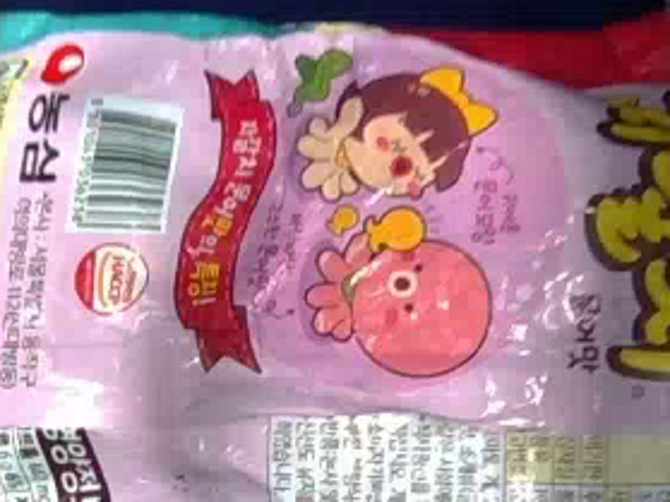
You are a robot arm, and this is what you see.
[request] The lilac-and-red plastic snack bag at (447, 349) — depth?
[reply] around 18.2 cm
[request] The point at (49, 133) — depth?
[reply] around 20.1 cm
[request] The point at (558, 457) — depth?
[reply] around 17.8 cm
[request] The point at (505, 450) — depth?
[reply] around 17.9 cm
[request] The point at (68, 366) — depth?
[reply] around 18.8 cm
